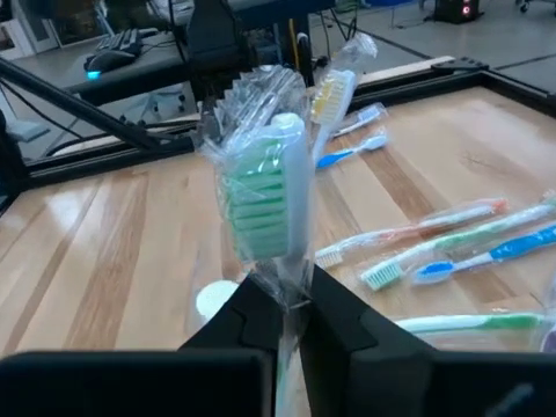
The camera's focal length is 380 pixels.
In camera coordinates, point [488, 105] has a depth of 51 cm.
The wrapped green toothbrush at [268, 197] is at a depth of 8 cm.
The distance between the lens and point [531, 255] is 29 cm.
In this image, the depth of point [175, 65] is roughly 86 cm.
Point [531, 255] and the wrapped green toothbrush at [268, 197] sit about 28 cm from each other.
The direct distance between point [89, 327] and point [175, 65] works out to 71 cm.
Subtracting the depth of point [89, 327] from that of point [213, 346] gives -24 cm.
